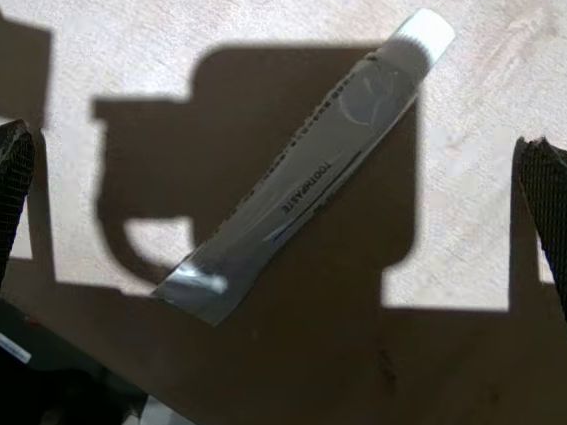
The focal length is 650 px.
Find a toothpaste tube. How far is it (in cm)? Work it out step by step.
Pixel: (306, 179)
Edge pixels: (184, 310), (443, 19)
Span in pixels = sqrt((443 - 184)**2 + (310 - 19)**2) = 390 px
Actual span ~ 7.7 cm
Distance = focal length * actual span / span in pixels = 650 * 7.7 / 390 = 12.8 cm
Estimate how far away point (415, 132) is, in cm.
12.9
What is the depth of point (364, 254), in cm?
13.1
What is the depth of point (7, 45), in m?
0.132
